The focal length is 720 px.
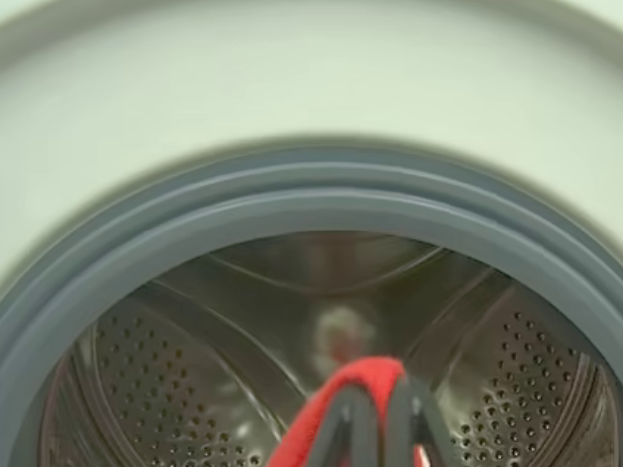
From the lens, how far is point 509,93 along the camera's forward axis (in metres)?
0.24

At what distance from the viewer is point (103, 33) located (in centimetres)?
24.2

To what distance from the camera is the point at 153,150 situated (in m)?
0.25

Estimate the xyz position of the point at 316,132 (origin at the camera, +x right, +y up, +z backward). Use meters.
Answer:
(0.002, 0.034, -0.248)

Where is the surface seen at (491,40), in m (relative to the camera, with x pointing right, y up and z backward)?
(0.060, 0.064, -0.238)

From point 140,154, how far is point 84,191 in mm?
23

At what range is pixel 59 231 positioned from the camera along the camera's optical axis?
0.26 metres

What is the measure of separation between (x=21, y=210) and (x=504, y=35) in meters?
0.17

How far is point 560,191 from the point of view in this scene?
251 mm

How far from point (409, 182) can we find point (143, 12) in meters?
0.10

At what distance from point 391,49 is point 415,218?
57 mm

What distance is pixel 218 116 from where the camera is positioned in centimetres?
24.8

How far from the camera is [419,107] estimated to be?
24.5cm

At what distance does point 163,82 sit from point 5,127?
5.4 centimetres

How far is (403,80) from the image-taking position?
0.24m

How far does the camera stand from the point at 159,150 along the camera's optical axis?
251 mm

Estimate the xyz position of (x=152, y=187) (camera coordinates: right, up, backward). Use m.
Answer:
(-0.054, 0.015, -0.256)

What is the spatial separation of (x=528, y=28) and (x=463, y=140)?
0.138 feet
